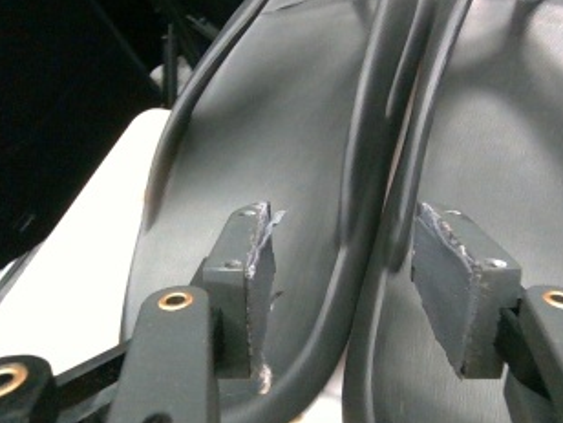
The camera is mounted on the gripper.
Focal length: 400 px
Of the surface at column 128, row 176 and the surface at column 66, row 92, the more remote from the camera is the surface at column 66, row 92.
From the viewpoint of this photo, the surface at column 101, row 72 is 125.2 cm away.
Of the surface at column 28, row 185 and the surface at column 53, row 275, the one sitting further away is the surface at column 28, row 185.
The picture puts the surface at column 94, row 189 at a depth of 48.3 cm.
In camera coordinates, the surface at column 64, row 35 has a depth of 112.4 cm.
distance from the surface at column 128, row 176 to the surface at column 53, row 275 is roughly 13.1 cm
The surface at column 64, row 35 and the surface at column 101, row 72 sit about 14.5 cm from each other.
